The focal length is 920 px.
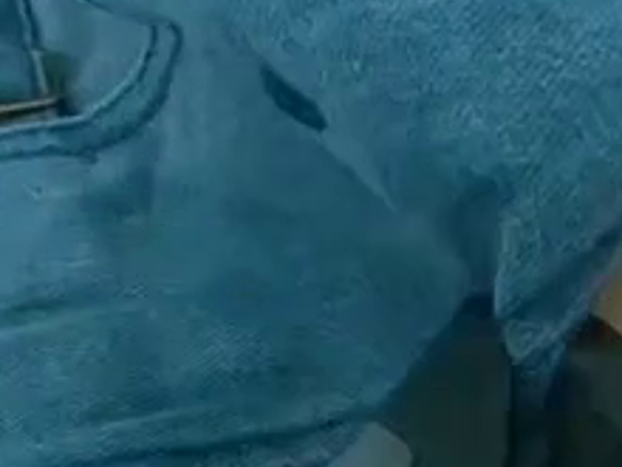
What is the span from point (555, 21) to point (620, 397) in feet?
0.136

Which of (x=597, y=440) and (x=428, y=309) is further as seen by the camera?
(x=428, y=309)

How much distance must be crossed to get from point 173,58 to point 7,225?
0.130ft

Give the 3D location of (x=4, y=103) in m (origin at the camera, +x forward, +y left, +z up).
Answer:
(0.167, 0.052, 0.023)

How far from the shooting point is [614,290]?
0.100 m

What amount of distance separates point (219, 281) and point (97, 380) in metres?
0.025

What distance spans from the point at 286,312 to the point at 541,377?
0.149ft

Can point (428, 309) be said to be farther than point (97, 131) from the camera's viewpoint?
No

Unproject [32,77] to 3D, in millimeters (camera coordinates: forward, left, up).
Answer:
(167, 47, 27)

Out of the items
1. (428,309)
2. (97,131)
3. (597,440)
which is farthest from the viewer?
(97,131)

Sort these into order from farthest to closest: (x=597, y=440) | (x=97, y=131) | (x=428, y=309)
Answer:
(x=97, y=131), (x=428, y=309), (x=597, y=440)

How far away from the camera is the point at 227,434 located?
135 mm

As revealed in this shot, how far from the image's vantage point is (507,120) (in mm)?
99

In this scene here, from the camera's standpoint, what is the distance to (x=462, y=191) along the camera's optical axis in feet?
0.344

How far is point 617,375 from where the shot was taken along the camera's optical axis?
0.081m

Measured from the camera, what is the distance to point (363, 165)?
11.6cm

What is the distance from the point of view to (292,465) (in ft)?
0.424

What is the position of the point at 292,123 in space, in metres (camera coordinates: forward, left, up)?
(0.126, 0.002, 0.015)

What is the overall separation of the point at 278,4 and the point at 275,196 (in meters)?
0.028

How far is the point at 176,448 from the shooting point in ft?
0.452

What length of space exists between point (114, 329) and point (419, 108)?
0.209ft

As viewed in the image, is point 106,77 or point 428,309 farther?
point 106,77

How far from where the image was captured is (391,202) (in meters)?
0.116
